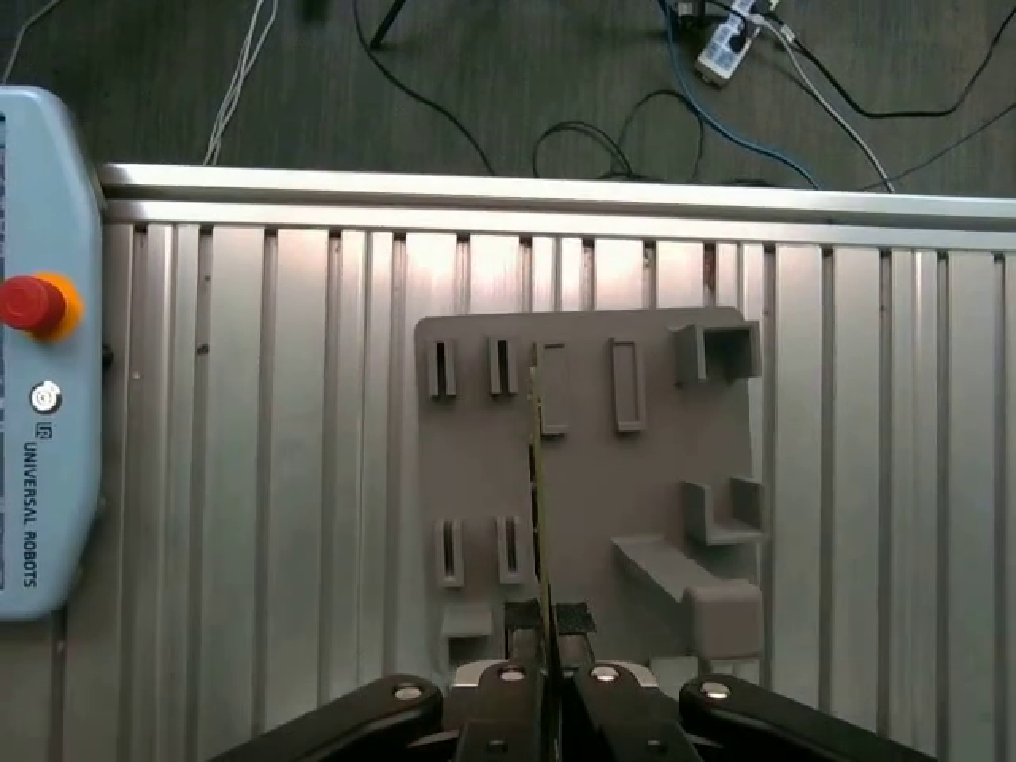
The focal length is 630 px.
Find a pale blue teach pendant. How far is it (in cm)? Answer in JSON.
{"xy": [42, 350], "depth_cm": 34.2}
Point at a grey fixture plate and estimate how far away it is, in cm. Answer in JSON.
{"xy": [667, 459], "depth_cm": 39.2}
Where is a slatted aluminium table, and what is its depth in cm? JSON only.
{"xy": [286, 477], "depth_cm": 38.6}
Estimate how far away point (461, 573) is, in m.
0.36
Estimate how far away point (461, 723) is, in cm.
10.4
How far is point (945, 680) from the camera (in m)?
0.41
